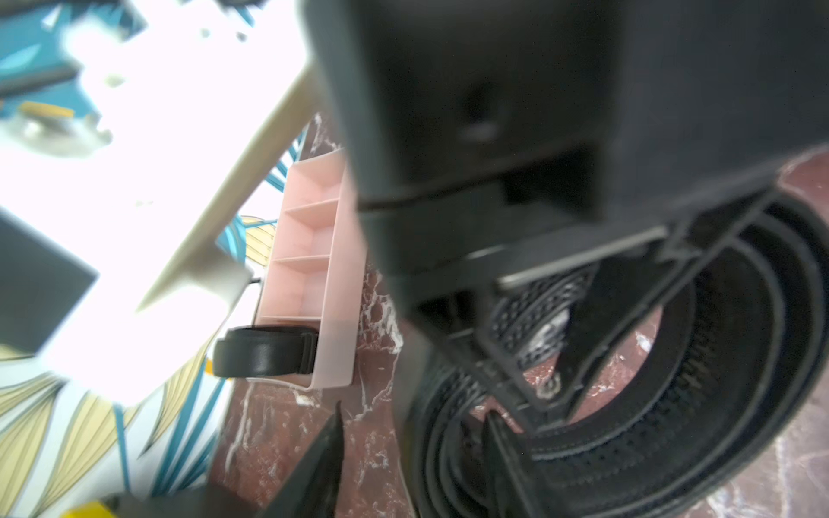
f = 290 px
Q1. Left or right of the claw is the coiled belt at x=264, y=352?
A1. Left, I think.

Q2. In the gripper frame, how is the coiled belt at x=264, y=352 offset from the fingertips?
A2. Move the gripper 15.0 cm to the left, 12.2 cm down and 15.7 cm forward.

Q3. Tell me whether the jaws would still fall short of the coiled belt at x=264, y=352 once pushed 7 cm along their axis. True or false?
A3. true

